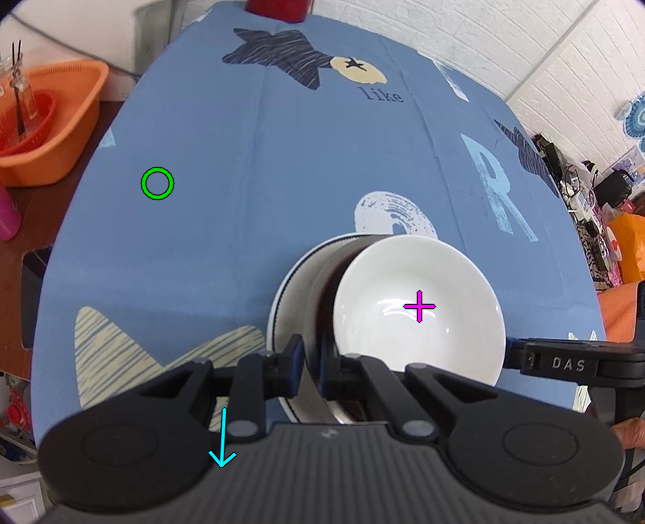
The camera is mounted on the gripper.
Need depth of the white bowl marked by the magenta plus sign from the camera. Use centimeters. 19.0 centimeters.
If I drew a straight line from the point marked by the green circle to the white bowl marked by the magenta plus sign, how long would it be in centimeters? 23.8 centimeters.
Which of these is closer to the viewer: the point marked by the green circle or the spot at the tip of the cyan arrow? The spot at the tip of the cyan arrow.
